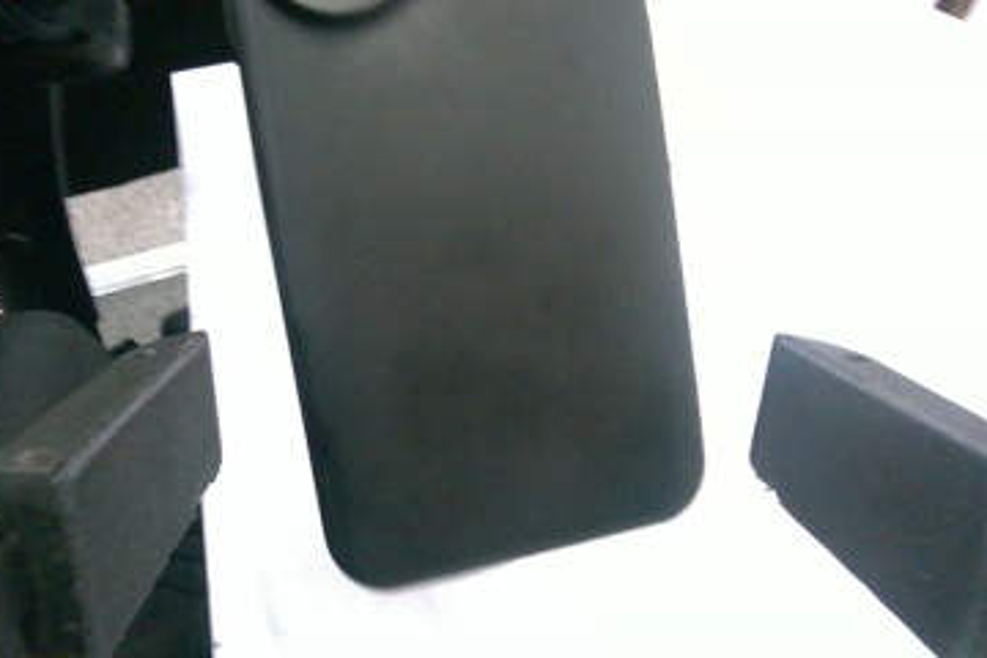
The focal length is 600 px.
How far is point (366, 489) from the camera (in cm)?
11.5
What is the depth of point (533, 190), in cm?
11.5
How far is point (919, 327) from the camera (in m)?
0.255
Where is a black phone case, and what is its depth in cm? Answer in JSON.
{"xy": [456, 116], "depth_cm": 11.3}
